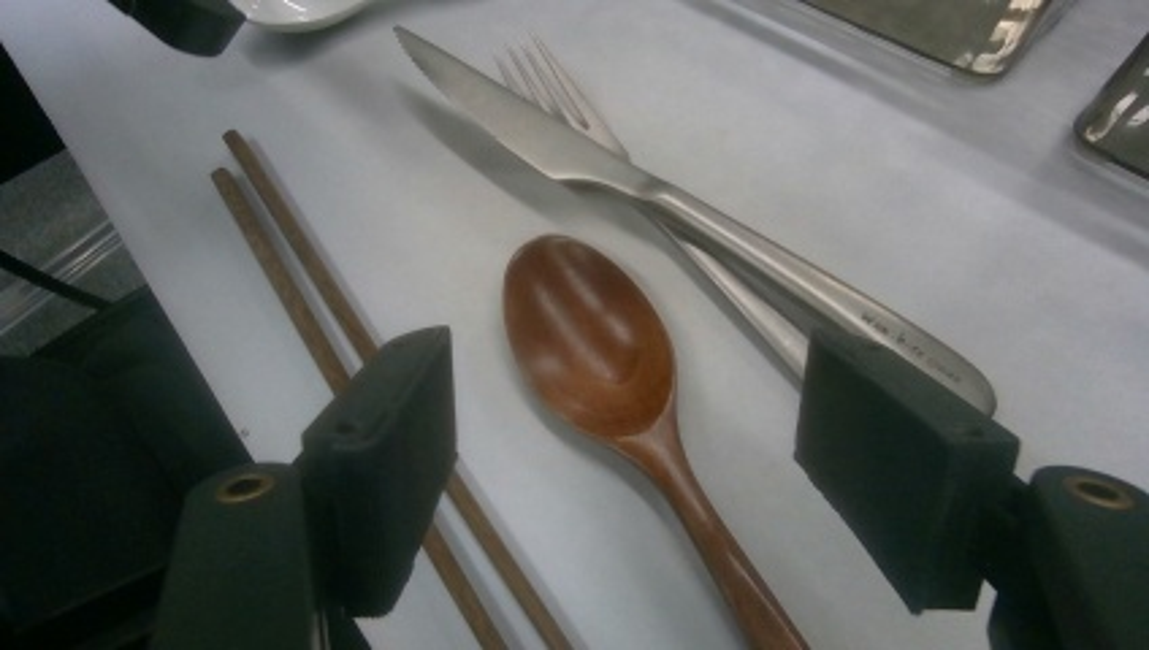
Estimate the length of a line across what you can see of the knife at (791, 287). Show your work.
Actual span ≈ 20.2 cm
Endpoints: (428, 77), (995, 405)
Apparent span = √((995 − 428)² + (405 − 77)²) = 655 px
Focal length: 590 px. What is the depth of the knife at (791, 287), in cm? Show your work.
Depth = focal length × actual span ÷ apparent span = 590 × 20.2 ÷ 655 = 18.2 cm
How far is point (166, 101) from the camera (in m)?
0.26
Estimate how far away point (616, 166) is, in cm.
18.9
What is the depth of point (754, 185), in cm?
19.5
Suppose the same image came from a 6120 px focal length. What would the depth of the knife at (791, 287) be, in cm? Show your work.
Depth = focal length × actual span ÷ apparent span = 6120 × 20.2 ÷ 655 = 188.7 cm
